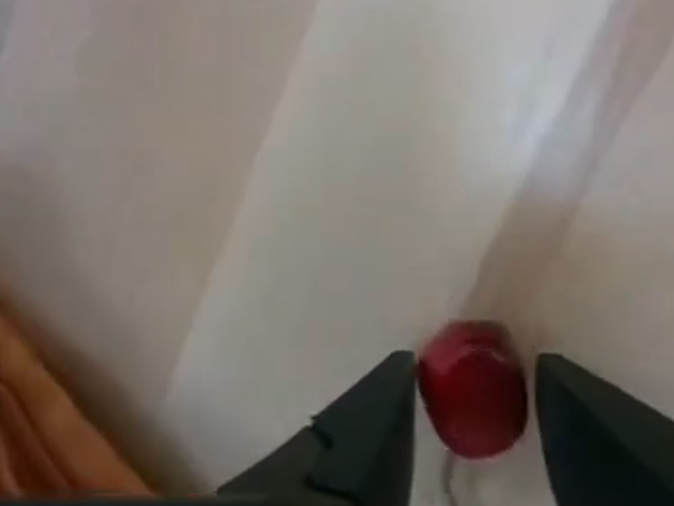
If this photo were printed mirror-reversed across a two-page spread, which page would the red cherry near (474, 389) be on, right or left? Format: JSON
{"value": "left"}
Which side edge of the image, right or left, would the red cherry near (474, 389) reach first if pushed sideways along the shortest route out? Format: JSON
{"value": "right"}
